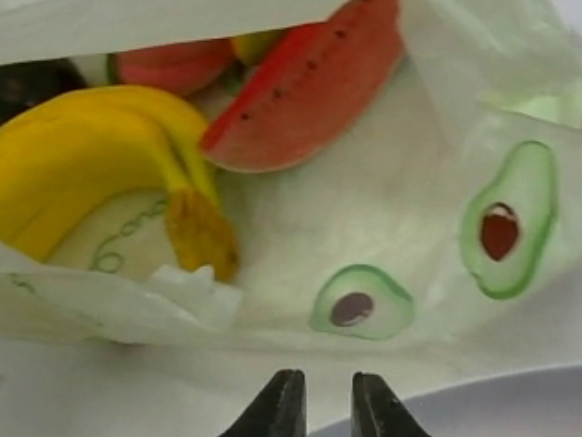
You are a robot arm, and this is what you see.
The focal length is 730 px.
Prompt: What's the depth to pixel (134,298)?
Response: About 317 millimetres.

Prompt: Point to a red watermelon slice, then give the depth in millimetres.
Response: (305,78), 346 millimetres

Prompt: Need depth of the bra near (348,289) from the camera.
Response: Not in this picture.

